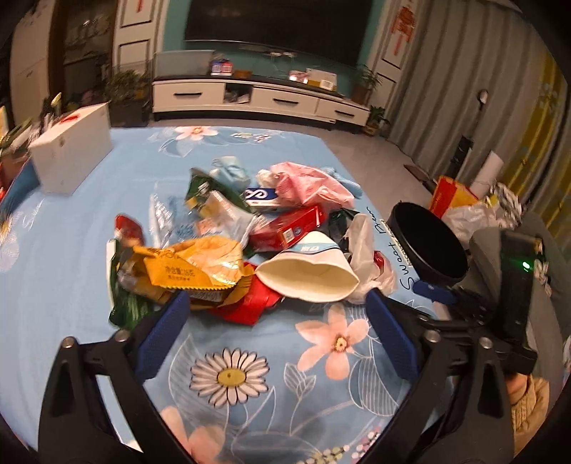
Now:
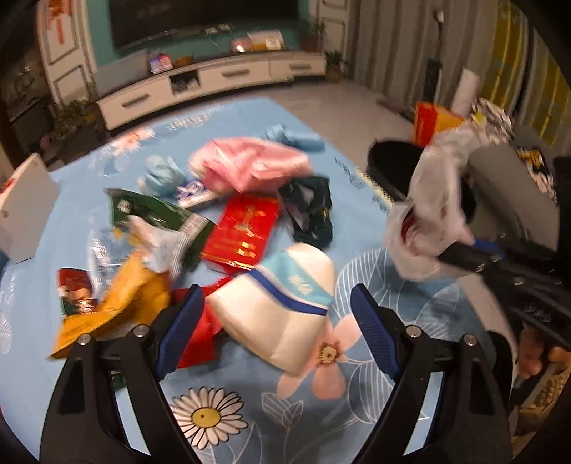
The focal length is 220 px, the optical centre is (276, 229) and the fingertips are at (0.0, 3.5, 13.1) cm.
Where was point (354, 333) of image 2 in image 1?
[362, 333]
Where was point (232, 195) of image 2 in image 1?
[293, 206]
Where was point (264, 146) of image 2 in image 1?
[327, 178]
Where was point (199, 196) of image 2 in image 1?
[263, 200]
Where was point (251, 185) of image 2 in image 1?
[314, 202]
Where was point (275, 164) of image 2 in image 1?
[333, 193]
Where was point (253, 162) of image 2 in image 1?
[319, 187]
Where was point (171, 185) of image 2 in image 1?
[241, 184]
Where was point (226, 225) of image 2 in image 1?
[278, 228]
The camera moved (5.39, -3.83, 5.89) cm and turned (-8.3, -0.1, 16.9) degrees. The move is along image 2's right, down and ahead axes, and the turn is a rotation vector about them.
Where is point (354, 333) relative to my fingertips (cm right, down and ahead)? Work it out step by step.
In image 1: (362, 333)
Lens distortion: large, but it mostly cancels out here
With the camera's turn undone = (362, 333) rotated by (8.3, 0.1, -16.9) degrees = (379, 269)
Disparity in y = 269 - 333 = -64 px
Pixels from centre = 269 - 229 = 40 px
Depth = (focal length * move down - pixels from centre * move ahead) / disparity = (220 * (-3.83) - 40 * 5.89) / (-64) = (-842.6 - 235.6) / (-64) = -1078.2 / (-64) = 16.8 cm
Right of the camera ≈ 6.9 cm
Down from the camera ≈ 9.0 cm
From the fingertips = (right, down, depth) - fingertips = (6.9, 9.0, 16.8) - (0.0, 3.5, 13.1) = (6.9, 5.5, 3.7) cm
Between the fingers? no
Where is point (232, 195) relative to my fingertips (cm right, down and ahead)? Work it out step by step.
In image 1: (293, 206)
Lens distortion: small
With the camera's turn undone = (293, 206) rotated by (8.3, 0.1, -16.9) degrees = (281, 169)
Disparity in x = 281 - 232 = 49 px
Pixels from centre = 281 - 276 = 5 px
Depth = (focal length * move right - pixels from centre * move ahead) / disparity = (220 * 5.39 - 5 * 5.89) / 49 = (1185.8 - 29.45) / 49 = 1156.35 / 49 = 23.6 cm
Right of the camera ≈ -4.9 cm
Down from the camera ≈ -3.7 cm
From the fingertips = (right, down, depth) - fingertips = (-4.9, -3.7, 23.6) - (0.0, 3.5, 13.1) = (-4.9, -7.2, 10.5) cm
Between the fingers? no
